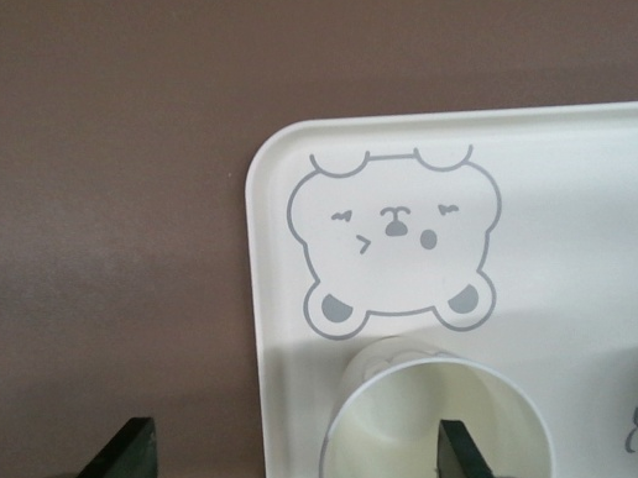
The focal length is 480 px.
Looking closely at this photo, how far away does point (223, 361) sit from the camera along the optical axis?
0.236m

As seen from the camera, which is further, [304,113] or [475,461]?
[304,113]

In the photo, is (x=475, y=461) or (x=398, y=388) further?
(x=398, y=388)

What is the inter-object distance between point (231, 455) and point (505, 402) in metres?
0.135

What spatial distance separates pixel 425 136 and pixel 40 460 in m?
0.251

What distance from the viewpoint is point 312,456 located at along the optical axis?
0.760 feet

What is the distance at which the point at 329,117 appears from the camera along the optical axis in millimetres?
236

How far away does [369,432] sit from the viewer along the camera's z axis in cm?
23.1

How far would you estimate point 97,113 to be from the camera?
237 millimetres

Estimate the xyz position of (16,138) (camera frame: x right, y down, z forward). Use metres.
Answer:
(-0.148, -0.049, 0.238)

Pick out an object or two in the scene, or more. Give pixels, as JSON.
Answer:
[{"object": "white IKEA cup", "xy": [429, 457]}]

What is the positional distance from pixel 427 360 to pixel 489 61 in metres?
0.148

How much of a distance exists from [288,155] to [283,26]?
2.47 inches

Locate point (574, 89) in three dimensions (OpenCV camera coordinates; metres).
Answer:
(0.125, -0.073, 0.235)

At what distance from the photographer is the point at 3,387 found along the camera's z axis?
0.237 m

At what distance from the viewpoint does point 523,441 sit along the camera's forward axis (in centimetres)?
18.0

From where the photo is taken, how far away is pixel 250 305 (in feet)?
0.773

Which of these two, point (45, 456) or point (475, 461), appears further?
point (45, 456)
